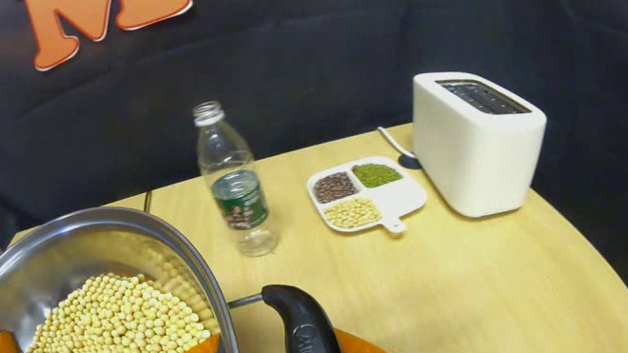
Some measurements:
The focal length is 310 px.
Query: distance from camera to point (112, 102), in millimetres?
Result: Roughly 466 mm.
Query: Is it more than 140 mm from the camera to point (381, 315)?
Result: Yes
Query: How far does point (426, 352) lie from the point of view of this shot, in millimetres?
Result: Somewhere near 225 mm.
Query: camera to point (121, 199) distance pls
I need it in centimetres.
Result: That's 57.3 cm.
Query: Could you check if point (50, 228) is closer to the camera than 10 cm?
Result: No
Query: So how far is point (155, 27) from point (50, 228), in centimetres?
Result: They're about 43.9 cm apart.
